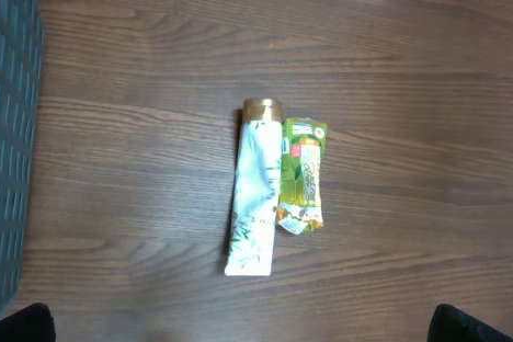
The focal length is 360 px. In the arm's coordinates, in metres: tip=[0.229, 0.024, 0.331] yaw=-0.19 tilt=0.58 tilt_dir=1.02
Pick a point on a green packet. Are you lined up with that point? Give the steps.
Green packet: pixel (300, 219)
Where the gripper would land: (168, 249)
Gap right in the picture ≈ 0.149 m
Gap up in the picture ≈ 0.037 m
Picture right, in the arm's axes = (cos(yaw), sin(yaw)) = (cos(-0.19), sin(-0.19)) = (0.982, -0.189)
Picture up, in the arm's axes = (-sin(yaw), cos(yaw)) = (0.189, 0.982)
Move = gap right × picture right + gap up × picture up = 0.149 × (0.982, -0.189) + 0.037 × (0.189, 0.982) = (0.153, 0.008) m
Target = tip + move = (0.229, 0.024) + (0.153, 0.008) = (0.382, 0.032) m
Length of the move = √(0.153² + 0.008²) = 0.153 m
Lined up (within 0.02 m)? 0.153 ≥ 0.02, so no
